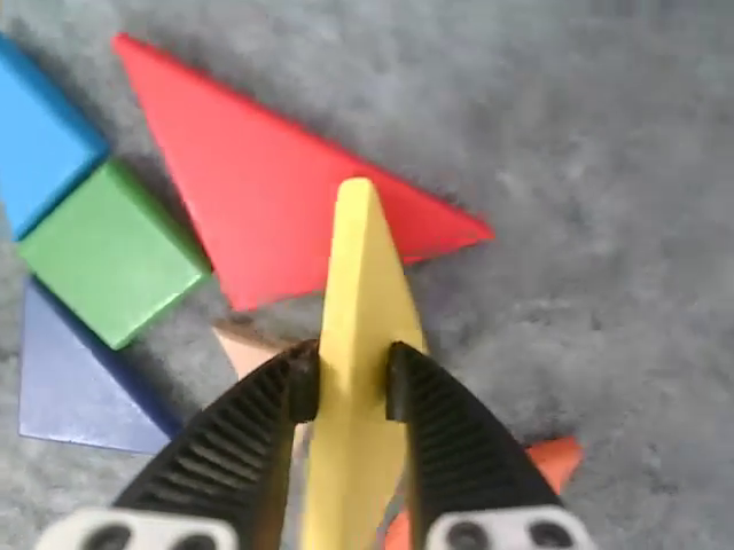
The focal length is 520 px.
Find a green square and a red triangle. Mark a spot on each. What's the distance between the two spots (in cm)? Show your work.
Green square: at (108, 251), depth: about 12.5 cm
Red triangle: at (258, 180), depth: about 11.7 cm
Gap across the image: about 4.1 cm
Depth gap = 12.5 - 11.7 = 0.8 cm
Straight-line distance = sqrt(gap across the image^2 + depth gap^2) = sqrt(4.1^2 + 0.8^2) = 4.2 cm
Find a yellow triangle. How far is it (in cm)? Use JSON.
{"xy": [358, 447], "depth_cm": 11.9}
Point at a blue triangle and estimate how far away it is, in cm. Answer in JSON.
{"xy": [83, 398], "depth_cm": 13.9}
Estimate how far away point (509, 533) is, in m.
0.072
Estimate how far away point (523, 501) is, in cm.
7.9
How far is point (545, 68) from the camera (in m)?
0.112
